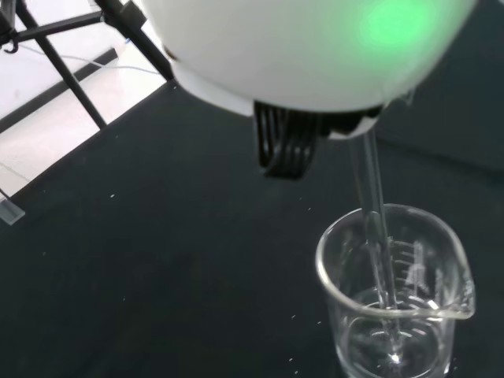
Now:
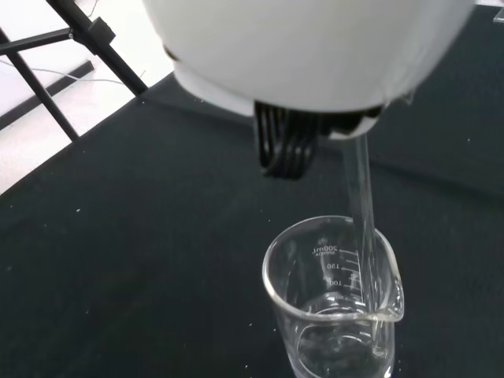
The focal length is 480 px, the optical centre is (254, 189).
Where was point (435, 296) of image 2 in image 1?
[492, 290]
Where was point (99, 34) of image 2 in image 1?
[130, 17]
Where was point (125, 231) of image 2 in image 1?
[160, 218]
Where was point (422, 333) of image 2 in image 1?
[479, 329]
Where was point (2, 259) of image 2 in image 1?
[37, 245]
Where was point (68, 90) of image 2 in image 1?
[93, 77]
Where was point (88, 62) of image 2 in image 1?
[112, 49]
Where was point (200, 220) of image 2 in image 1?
[237, 208]
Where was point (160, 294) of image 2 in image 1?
[198, 282]
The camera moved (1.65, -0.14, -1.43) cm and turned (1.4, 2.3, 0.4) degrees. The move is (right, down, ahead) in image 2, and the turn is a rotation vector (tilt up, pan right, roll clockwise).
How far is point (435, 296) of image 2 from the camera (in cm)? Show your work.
In image 1: (492, 290)
Lens distortion: small
With the camera's turn undone = (492, 290) rotated by (-1.4, -2.3, -0.4) degrees = (470, 299)
Shift in x = 470 − 435 = 35 px
Pixels from centre = 470 − 254 = 216 px
Depth = (focal length × move right − pixels from centre × move ahead) / shift = (480 × 1.65 − 216 × (-1.43)) / 35 = (792 − (-308.88)) / 35 = 1100.88 / 35 = 31.5 cm
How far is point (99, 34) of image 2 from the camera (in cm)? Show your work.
In image 1: (130, 17)
Lens distortion: small
With the camera's turn undone = (130, 17) rotated by (-1.4, -2.3, -0.4) degrees = (109, 29)
Shift in x = 109 − 99 = 10 px
Pixels from centre = 109 − 254 = -145 px
Depth = (focal length × move right − pixels from centre × move ahead) / shift = (480 × 1.65 − (-145) × (-1.43)) / 10 = (792 − 207.35) / 10 = 584.65 / 10 = 58.5 cm
